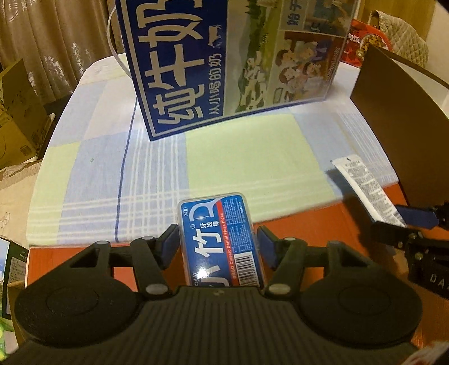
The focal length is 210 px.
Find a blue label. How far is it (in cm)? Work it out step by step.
Location: (220, 248)
Opposite edges: (185, 250), (253, 240)
Size in pixels = sqrt((253 - 185)^2 + (250 - 240)^2) = 69 px
Real size ≈ 4.4 cm
Depth = focal length * real size / size in pixels = 210 * 4.4 / 69 = 13.4 cm
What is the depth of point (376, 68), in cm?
21.6
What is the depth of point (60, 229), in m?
0.170
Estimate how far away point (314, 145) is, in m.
0.237
